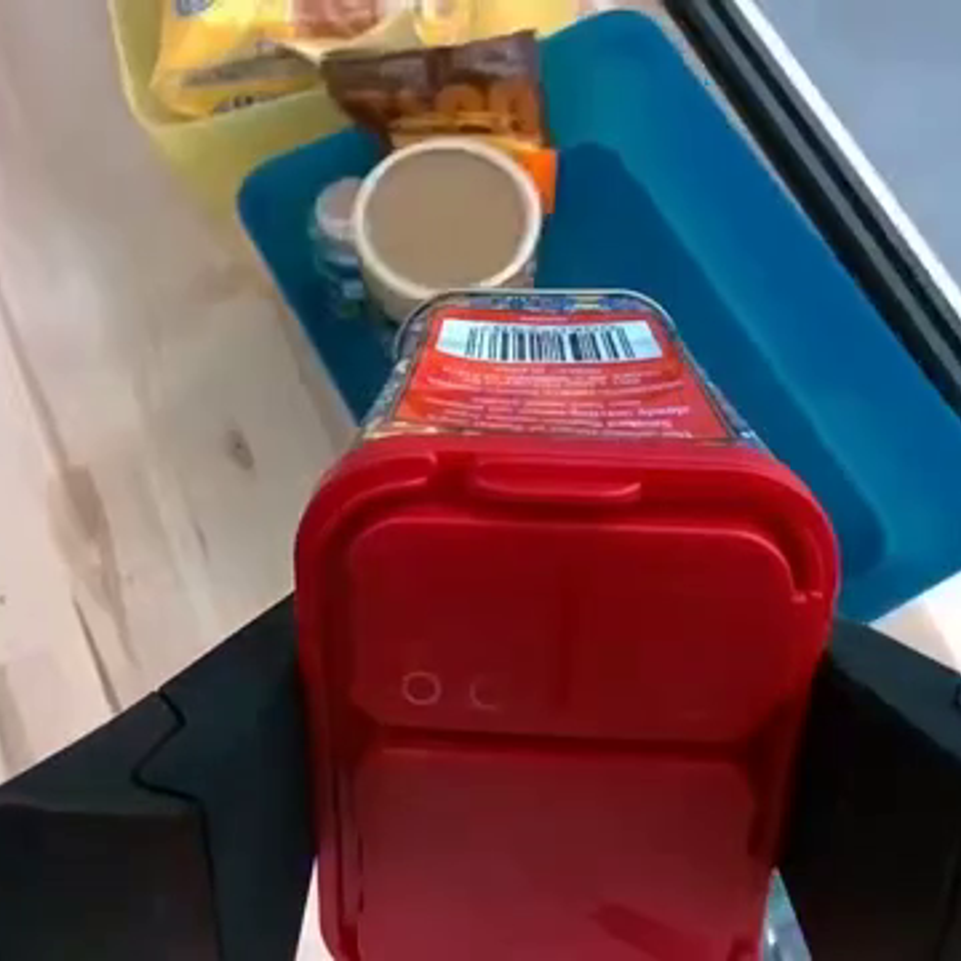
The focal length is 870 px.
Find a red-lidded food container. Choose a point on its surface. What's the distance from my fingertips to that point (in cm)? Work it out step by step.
Where the fingertips would meet: at (548, 626), depth: about 10.9 cm
Red-lidded food container: at (551, 537), depth: about 7.2 cm
Forward = object depth - fingertip depth = 7.2 - 10.9 = -3.7 cm
Right of the fingertips: about -0.3 cm
Down from the fingertips: about -1.4 cm
Distance = sqrt(forward^2 + right^2 + down^2) = sqrt((-3.7)^2 + (-0.3)^2 + (-1.4)^2) = 4.0 cm
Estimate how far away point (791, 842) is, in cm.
8.6
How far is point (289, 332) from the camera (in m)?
0.382
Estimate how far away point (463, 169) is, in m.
0.277
